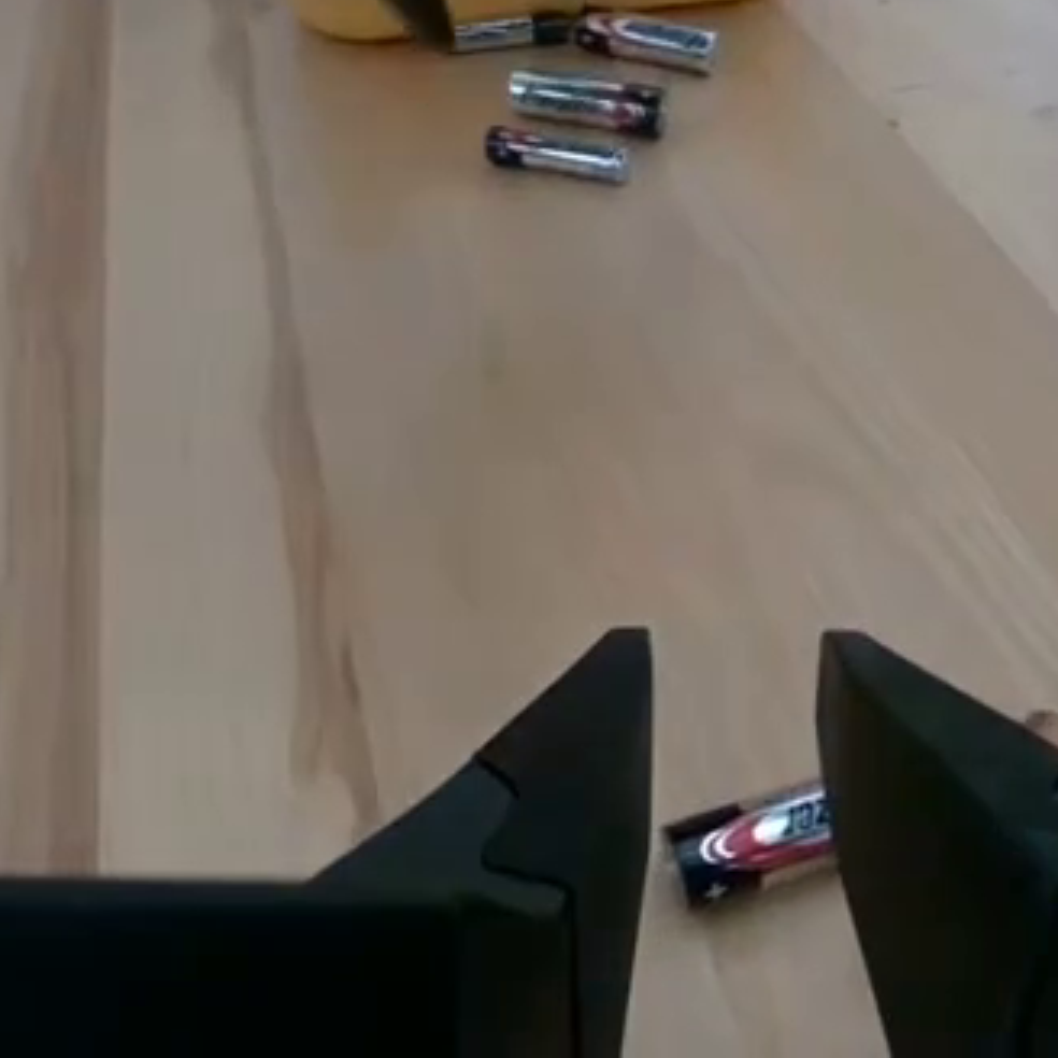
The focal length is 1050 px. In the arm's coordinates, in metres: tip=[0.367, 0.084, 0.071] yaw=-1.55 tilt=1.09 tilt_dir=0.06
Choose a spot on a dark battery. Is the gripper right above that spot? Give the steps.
Dark battery: at (756, 843)
Spot straight below the gripper: (741, 925)
Offset right in the image ≈ 0.003 m
Offset up in the image ≈ 0.009 m
Image right, in the arm's axes = (cos(yaw), sin(yaw)) = (cos(-1.55), sin(-1.55)) = (0.021, -1.000)
Image up, in the arm's axes = (-sin(yaw), cos(yaw)) = (1.000, 0.021)
Move = offset right × image right + offset up × image up = 0.003 × (0.021, -1.000) + 0.009 × (1.000, 0.021) = (0.009, -0.003) m
Goal = tip + move = (0.367, 0.084) + (0.009, -0.003) = (0.376, 0.081) m
Length of the move = √(0.009² + (-0.003)²) = 0.009 m
Lined up (within 0.02 m)? 0.009 < 0.02, so yes
